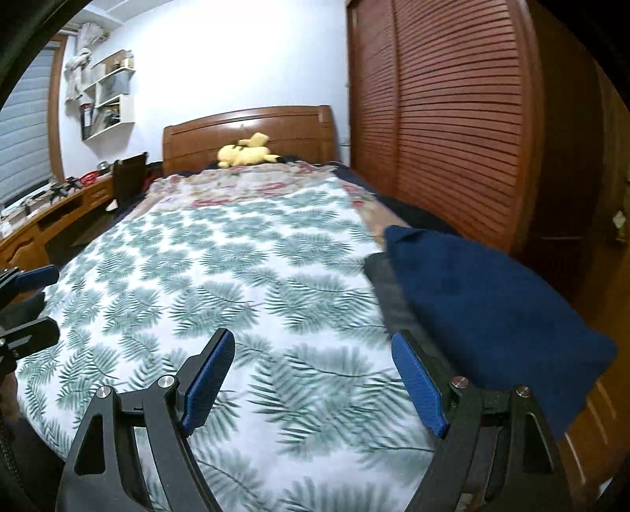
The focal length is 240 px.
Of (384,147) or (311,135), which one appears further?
(311,135)

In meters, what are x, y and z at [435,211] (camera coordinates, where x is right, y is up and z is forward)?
(0.438, 0.207, 0.789)

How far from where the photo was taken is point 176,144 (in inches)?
60.94

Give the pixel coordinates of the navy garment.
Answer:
(484, 307)

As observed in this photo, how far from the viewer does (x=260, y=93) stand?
155.3 centimetres

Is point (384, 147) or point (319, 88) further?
point (319, 88)

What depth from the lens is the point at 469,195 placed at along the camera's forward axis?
60.1cm

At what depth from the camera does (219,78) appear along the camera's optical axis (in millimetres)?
1400

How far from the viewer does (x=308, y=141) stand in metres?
1.790

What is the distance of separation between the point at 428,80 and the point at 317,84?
1370 mm

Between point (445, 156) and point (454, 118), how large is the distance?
0.465 feet

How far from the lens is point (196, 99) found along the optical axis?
144.2 centimetres

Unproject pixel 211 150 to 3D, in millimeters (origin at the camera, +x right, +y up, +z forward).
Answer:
(-815, 930, 1631)

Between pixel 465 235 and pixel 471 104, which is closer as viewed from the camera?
pixel 471 104

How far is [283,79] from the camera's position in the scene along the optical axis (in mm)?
1529

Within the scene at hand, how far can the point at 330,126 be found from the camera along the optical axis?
178.5cm

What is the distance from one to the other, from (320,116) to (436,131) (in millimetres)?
1368

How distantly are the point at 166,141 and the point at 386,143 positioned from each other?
169.1cm
